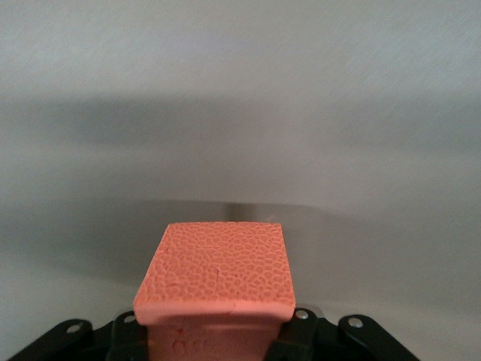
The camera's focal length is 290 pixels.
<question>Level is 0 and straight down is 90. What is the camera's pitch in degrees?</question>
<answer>70</answer>
